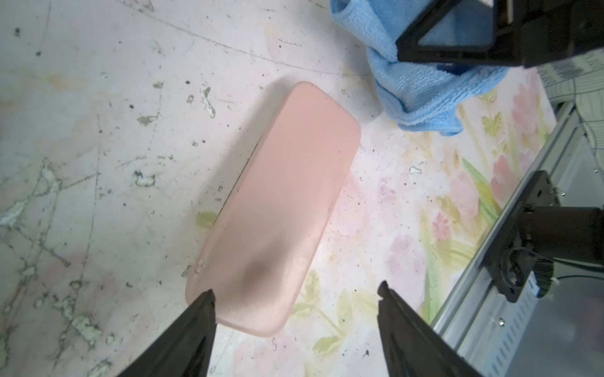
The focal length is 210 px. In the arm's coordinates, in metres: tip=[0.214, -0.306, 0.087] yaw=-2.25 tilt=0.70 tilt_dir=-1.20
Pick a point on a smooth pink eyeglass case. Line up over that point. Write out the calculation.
Smooth pink eyeglass case: pixel (254, 259)
Where the gripper would land: (271, 276)
Error right in the picture ≈ -0.011 m
Error up in the picture ≈ 0.010 m
Picture right, in the arm's axes = (cos(yaw), sin(yaw)) = (cos(-2.25), sin(-2.25)) = (-0.628, -0.778)
Picture up, in the arm's axes = (-sin(yaw), cos(yaw)) = (0.778, -0.628)
Move = error right * picture right + error up * picture up = -0.011 * (-0.628, -0.778) + 0.010 * (0.778, -0.628) = (0.015, 0.002) m
Target = tip + move = (0.214, -0.306) + (0.015, 0.002) = (0.229, -0.304) m
Length of the move = sqrt(0.015^2 + 0.002^2) = 0.015 m
Lined up to begin with (within 0.02 m)? 0.015 < 0.02, so yes
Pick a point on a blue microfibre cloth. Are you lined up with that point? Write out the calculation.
Blue microfibre cloth: pixel (422, 92)
Where the gripper would land: (271, 276)
Error right in the picture ≈ 0.099 m
Error up in the picture ≈ 0.118 m
Picture right, in the arm's axes = (cos(yaw), sin(yaw)) = (cos(-2.25), sin(-2.25)) = (-0.628, -0.778)
Picture up, in the arm's axes = (-sin(yaw), cos(yaw)) = (0.778, -0.628)
Move = error right * picture right + error up * picture up = 0.099 * (-0.628, -0.778) + 0.118 * (0.778, -0.628) = (0.030, -0.151) m
Target = tip + move = (0.214, -0.306) + (0.030, -0.151) = (0.244, -0.457) m
Length of the move = sqrt(0.030^2 + (-0.151)^2) = 0.154 m
Lined up (within 0.02 m)? 0.154 >= 0.02, so no
